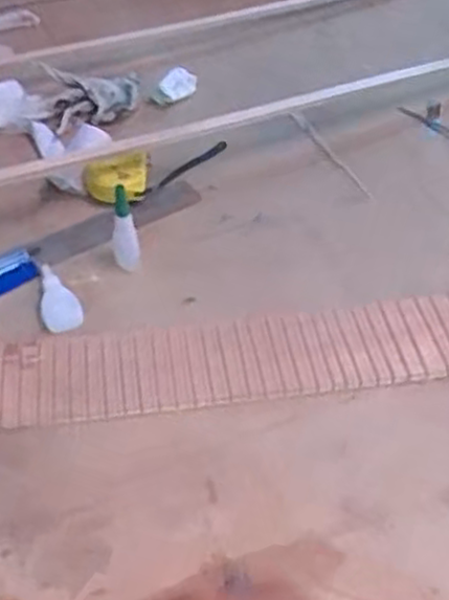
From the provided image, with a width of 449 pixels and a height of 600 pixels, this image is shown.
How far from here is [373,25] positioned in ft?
3.789

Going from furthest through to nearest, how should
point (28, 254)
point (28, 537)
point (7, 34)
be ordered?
point (7, 34) > point (28, 254) > point (28, 537)

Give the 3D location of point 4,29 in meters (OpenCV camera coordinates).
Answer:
(-0.321, -0.394, 1.141)

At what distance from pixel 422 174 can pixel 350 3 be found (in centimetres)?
39.0

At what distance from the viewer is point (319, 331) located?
0.709m

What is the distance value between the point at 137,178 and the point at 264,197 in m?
0.141

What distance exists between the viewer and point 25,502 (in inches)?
24.37

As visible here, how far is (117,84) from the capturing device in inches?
38.09

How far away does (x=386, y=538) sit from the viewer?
1.966ft

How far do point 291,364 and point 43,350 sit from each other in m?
0.220

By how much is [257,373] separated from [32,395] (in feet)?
0.627

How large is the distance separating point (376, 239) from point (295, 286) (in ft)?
0.329

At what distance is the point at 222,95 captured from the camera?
3.445 feet

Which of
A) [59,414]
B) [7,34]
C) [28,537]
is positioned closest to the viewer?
[28,537]

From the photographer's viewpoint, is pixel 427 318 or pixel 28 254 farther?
pixel 28 254

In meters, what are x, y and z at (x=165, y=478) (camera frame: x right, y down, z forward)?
(-0.046, 0.137, 0.631)

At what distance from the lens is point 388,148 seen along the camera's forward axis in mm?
917

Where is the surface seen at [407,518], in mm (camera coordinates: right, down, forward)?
(136, 162, 610)

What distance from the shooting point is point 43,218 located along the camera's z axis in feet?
2.846

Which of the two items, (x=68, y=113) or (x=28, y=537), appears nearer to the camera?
(x=28, y=537)

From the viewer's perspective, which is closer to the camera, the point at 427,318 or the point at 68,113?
the point at 427,318

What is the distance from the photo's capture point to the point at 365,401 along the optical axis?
0.682 metres

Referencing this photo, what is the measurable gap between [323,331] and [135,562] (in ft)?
0.828
